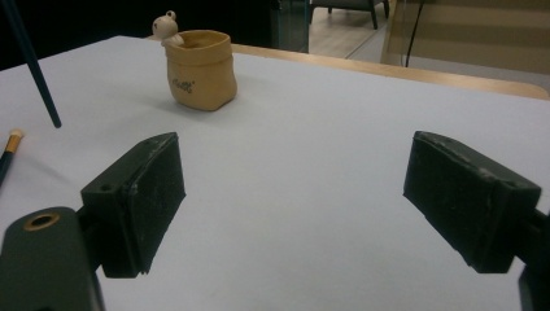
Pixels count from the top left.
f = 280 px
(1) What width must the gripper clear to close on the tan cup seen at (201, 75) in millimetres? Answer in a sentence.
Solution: The span of the tan cup seen at (201, 75) from edge to edge is 80 mm.
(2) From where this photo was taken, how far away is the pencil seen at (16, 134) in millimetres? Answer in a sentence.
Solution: The z-distance from the camera to the pencil seen at (16, 134) is 313 mm.
